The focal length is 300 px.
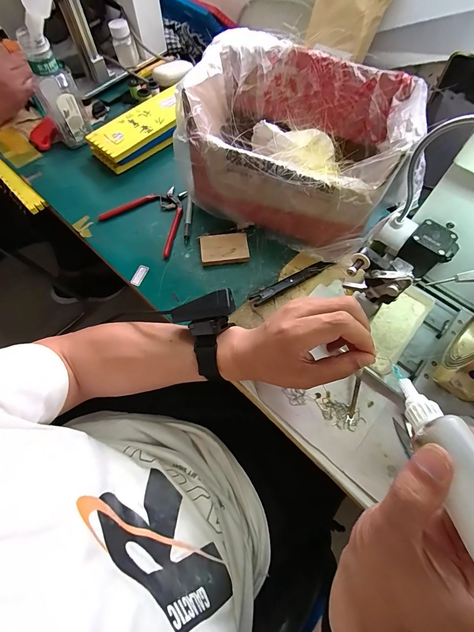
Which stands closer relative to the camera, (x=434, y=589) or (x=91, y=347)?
(x=434, y=589)

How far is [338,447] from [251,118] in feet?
1.561

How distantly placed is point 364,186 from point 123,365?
359 millimetres

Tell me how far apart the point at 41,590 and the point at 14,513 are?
0.053 m

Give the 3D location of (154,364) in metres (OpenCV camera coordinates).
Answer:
(-0.099, 0.058, 0.356)

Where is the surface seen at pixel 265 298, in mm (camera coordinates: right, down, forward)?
(41, -24, 420)

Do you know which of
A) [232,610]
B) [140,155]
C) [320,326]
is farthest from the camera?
[140,155]

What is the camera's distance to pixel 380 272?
0.978 ft

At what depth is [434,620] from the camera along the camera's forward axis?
171mm

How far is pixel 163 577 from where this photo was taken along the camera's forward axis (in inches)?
10.42

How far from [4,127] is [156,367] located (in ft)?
1.852

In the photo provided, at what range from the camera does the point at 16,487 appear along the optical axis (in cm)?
22.1

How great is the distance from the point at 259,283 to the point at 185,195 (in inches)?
8.31

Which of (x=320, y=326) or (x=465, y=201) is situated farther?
(x=465, y=201)

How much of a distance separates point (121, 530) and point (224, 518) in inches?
5.49

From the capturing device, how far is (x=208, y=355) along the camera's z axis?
336mm

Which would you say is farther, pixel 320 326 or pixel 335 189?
pixel 335 189

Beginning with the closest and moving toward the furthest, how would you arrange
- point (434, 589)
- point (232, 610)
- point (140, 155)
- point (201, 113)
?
point (434, 589), point (232, 610), point (201, 113), point (140, 155)

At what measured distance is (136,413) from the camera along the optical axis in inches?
17.43

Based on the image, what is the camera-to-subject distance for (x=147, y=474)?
1.155ft

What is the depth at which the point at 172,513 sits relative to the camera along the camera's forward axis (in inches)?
13.07

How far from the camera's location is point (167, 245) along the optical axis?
1.497 ft

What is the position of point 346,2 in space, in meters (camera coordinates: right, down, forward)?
(0.181, -0.520, 0.495)
